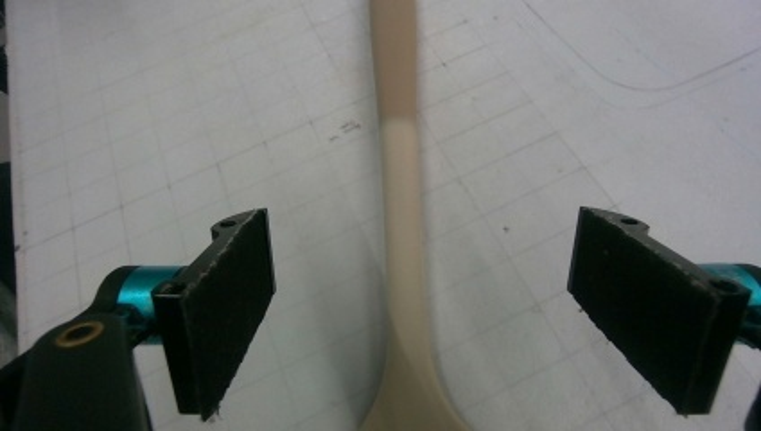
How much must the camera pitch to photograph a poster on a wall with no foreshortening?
66 degrees
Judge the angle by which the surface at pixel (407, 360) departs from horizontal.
1 degree
